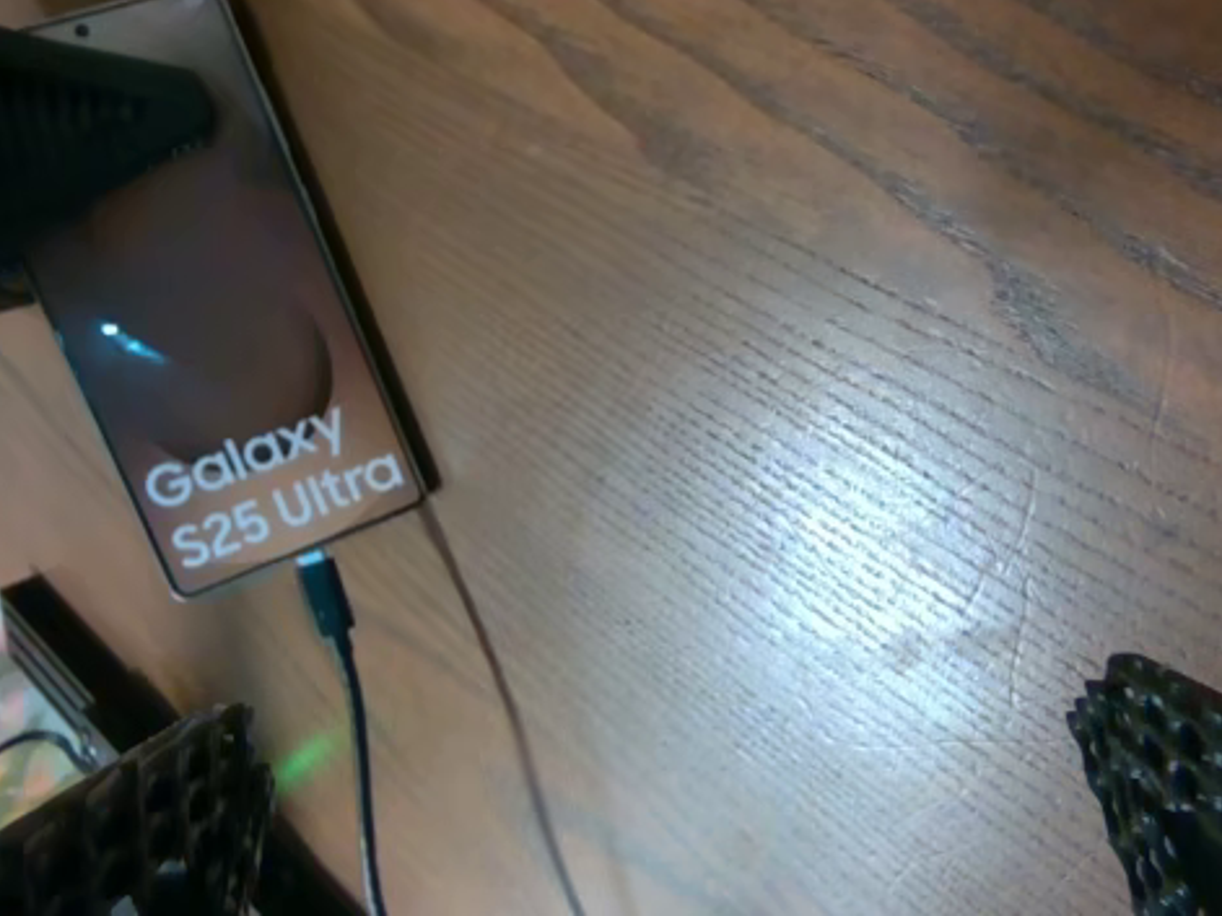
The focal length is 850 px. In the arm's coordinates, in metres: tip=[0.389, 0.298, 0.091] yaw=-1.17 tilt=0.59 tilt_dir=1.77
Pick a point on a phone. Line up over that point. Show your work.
Phone: at (188, 281)
Where the gripper would land: (903, 491)
Error right in the image ≈ -0.197 m
Error up in the image ≈ 0.032 m
Image right, in the arm's axes = (cos(yaw), sin(yaw)) = (cos(-1.17), sin(-1.17)) = (0.390, -0.921)
Image up, in the arm's axes = (-sin(yaw), cos(yaw)) = (0.921, 0.390)
Move = error right × image right + error up × image up = -0.197 × (0.390, -0.921) + 0.032 × (0.921, 0.390) = (-0.047, 0.194) m
New position = tip + move = (0.389, 0.298) + (-0.047, 0.194) = (0.342, 0.492) m
Length of the move = √((-0.047)² + 0.194²) = 0.200 m
Lined up already (within 0.02 m)? 0.200 ≥ 0.02, so no
